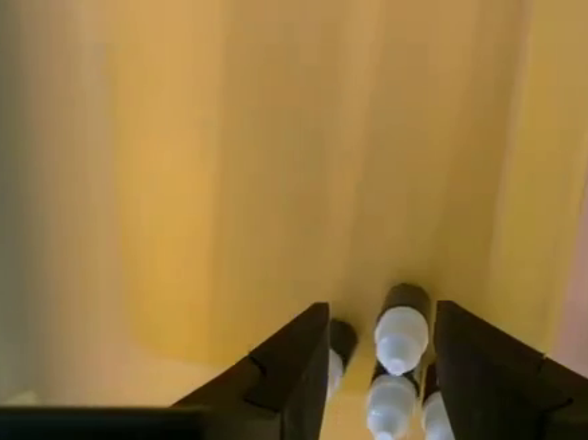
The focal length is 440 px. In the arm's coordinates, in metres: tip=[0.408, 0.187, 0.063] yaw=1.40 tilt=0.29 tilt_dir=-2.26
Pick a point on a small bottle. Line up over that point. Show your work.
Small bottle: at (403, 322)
Where the gripper would land: (416, 260)
Offset right in the image ≈ 0.000 m
Offset up in the image ≈ -0.012 m
Image right, in the arm's axes = (cos(yaw), sin(yaw)) = (cos(1.40), sin(1.40)) = (0.170, 0.985)
Image up, in the arm's axes = (-sin(yaw), cos(yaw)) = (-0.985, 0.170)
Move = offset right × image right + offset up × image up = 0.000 × (0.170, 0.985) + (-0.012) × (-0.985, 0.170) = (0.012, -0.002) m
New position = tip + move = (0.408, 0.187) + (0.012, -0.002) = (0.420, 0.185) m
Length of the move = √(0.012² + (-0.002)²) = 0.012 m
Already lined up (within 0.02 m)? 0.012 < 0.02, so yes
